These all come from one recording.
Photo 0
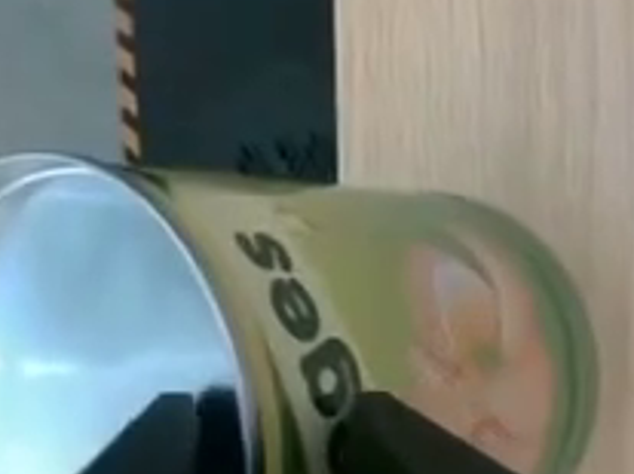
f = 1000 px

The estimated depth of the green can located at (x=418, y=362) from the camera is 124 millimeters.
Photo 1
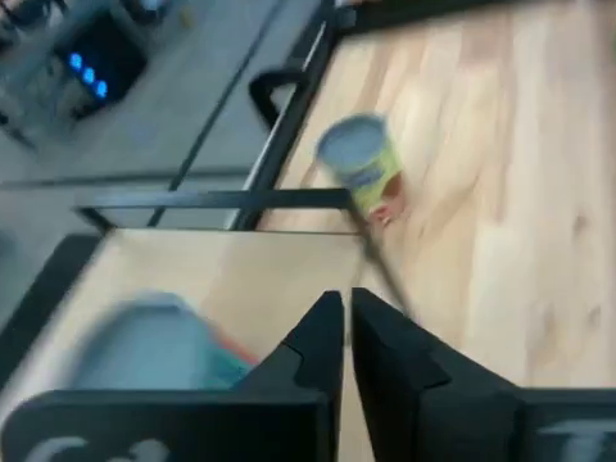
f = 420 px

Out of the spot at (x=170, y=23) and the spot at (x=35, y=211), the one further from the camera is the spot at (x=170, y=23).
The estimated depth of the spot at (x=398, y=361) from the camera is 67 millimeters.
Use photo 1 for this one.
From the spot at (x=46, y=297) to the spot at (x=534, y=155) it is 2241 millimeters.
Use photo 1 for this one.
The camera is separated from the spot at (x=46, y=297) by 2005 millimeters.
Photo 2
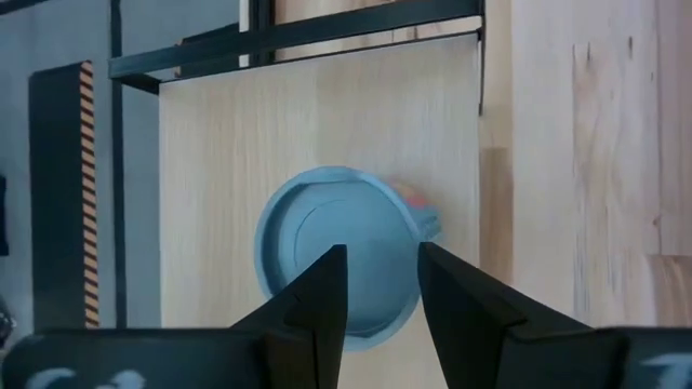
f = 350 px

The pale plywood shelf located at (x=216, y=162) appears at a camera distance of 207 millimeters.
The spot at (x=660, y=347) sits 35 millimeters from the camera.
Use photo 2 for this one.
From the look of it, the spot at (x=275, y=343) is 38 millimeters from the camera.
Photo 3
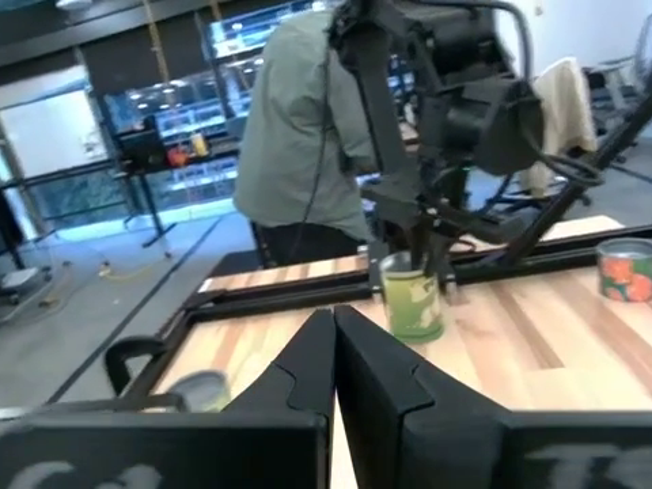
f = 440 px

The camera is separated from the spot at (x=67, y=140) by 4394 millimeters.
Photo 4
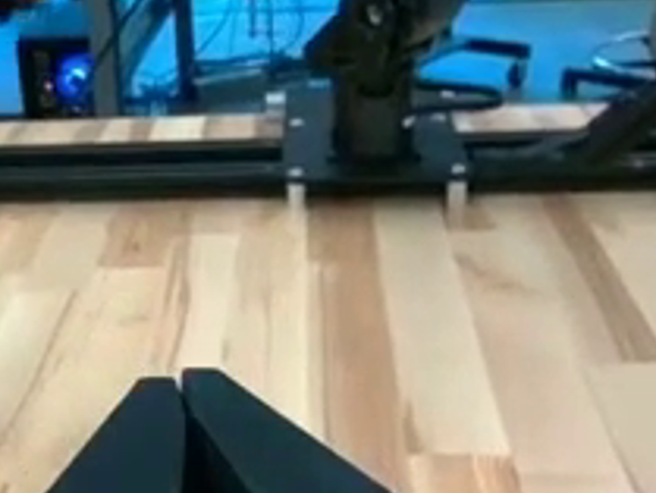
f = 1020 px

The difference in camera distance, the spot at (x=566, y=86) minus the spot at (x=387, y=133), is 2794 millimeters.
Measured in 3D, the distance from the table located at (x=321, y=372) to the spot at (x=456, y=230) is 193 millimeters.
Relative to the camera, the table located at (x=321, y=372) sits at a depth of 532 millimeters.
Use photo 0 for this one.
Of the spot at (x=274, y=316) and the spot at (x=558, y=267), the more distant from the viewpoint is the spot at (x=558, y=267).
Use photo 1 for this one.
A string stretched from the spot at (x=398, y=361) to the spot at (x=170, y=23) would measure 4173 millimeters.
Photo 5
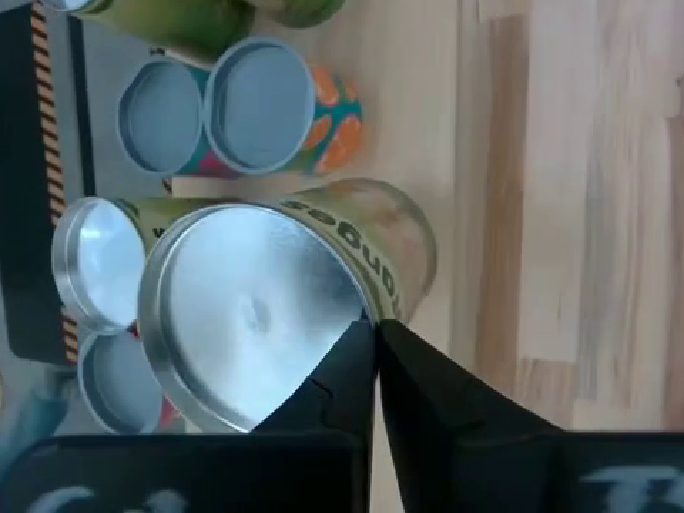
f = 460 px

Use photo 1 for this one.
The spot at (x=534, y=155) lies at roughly 367 millimeters from the camera.
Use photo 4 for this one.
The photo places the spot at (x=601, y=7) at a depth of 4414 millimeters.
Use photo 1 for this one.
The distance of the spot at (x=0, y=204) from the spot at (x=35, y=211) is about 496 millimeters.
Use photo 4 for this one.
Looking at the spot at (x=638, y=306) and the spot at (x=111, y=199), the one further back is the spot at (x=111, y=199).
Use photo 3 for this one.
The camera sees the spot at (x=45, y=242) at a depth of 4770 millimeters.
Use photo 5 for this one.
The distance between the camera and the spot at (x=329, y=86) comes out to 225 millimeters.
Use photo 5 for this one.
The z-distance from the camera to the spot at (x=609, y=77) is 332 millimeters.
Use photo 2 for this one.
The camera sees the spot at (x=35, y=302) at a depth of 1827 millimeters.
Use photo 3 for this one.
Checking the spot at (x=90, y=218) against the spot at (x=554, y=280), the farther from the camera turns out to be the spot at (x=90, y=218).
